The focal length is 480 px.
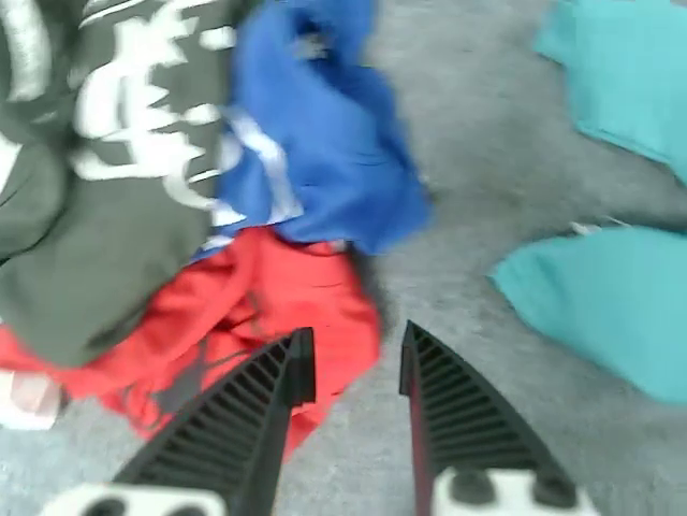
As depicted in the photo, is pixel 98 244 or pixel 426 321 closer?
pixel 98 244

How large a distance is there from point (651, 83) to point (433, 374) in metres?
0.23

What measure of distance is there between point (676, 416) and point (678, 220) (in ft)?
0.34

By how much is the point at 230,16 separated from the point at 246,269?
0.12 metres

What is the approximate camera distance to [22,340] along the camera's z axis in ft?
0.68

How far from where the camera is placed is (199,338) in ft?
0.78

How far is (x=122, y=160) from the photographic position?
0.22 meters

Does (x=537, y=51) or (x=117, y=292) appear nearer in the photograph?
(x=117, y=292)

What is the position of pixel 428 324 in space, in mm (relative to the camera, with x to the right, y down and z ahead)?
(49, 36, 269)

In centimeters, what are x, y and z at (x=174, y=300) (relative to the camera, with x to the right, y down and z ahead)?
(-8.2, 2.0, 23.7)

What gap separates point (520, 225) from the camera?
0.876 feet

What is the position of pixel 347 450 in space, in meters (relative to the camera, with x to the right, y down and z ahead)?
(0.003, 0.107, 0.270)

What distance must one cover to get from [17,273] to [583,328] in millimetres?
267

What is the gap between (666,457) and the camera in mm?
259

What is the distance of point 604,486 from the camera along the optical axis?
26.1cm

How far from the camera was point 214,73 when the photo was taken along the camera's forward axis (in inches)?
9.20

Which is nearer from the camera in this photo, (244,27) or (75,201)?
(75,201)

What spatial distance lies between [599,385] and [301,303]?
0.17 metres

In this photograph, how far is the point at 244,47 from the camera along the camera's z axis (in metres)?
0.23

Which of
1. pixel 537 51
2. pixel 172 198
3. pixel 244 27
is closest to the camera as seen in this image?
pixel 172 198

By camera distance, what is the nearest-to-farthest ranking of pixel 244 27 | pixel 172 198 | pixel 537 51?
pixel 172 198 → pixel 244 27 → pixel 537 51

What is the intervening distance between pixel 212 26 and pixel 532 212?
19.1cm

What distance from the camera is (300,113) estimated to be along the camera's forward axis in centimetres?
21.3
